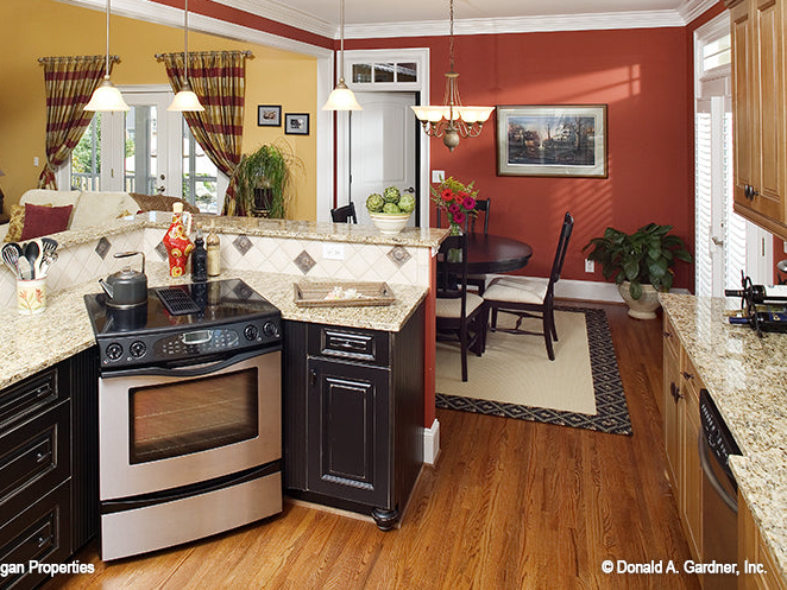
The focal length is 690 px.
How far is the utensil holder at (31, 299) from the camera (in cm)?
269.7
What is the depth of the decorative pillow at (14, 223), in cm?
599.6
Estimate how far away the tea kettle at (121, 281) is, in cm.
269.7
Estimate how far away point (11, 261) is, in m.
2.70
